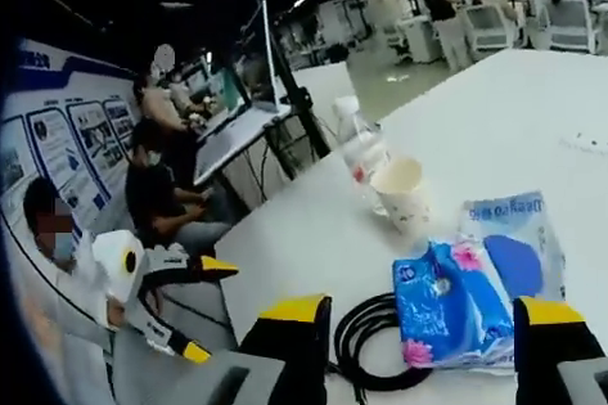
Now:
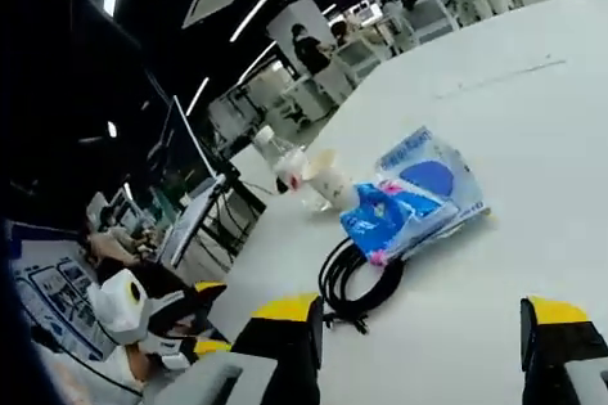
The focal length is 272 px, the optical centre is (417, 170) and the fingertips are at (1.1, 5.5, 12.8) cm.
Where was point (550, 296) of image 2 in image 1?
out of view
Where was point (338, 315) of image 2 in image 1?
[341, 371]
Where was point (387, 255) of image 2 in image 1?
[427, 360]
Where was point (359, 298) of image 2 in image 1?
[373, 375]
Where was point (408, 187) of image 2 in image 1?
[487, 267]
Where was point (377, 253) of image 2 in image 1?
[415, 345]
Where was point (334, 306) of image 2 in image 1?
[341, 360]
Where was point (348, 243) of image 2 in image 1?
[387, 300]
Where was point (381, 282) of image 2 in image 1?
[404, 377]
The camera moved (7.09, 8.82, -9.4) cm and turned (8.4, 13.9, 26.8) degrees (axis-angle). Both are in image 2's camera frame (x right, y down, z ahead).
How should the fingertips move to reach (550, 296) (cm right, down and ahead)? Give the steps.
Match in image 1: out of view, so can't triangulate
Depth by eye: about 18.0 cm
Right of the camera: about 10.5 cm
Down from the camera: about 9.9 cm
From the fingertips = (right, down, depth) - fingertips = (10.5, 9.9, 18.0) - (1.1, 5.5, 12.8) = (9.4, 4.4, 5.2) cm
Between the fingers? no
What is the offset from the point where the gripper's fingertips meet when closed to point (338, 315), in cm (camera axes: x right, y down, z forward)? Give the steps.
Match in image 1: (341, 371)
Lens distortion: too large to triangulate
Depth by eye: about 25.2 cm
Right of the camera: about -8.5 cm
Down from the camera: about 15.5 cm
From the fingertips = (right, down, depth) - fingertips = (-8.5, 15.5, 25.2) - (1.1, 5.5, 12.8) = (-9.6, 10.0, 12.4) cm
Between the fingers? no
